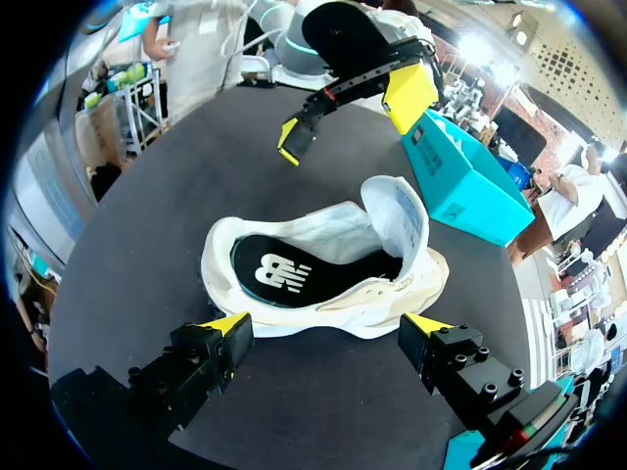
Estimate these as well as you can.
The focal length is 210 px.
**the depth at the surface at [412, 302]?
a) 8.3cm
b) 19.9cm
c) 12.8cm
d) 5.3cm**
b

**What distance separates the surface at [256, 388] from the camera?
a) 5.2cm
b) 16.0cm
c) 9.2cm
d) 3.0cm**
b

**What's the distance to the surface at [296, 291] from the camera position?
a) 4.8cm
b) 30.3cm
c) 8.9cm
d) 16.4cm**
d

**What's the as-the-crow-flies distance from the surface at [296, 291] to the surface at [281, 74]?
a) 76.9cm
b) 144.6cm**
b

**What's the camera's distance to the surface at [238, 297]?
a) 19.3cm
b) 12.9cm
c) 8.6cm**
b

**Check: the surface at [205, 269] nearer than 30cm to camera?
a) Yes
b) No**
a

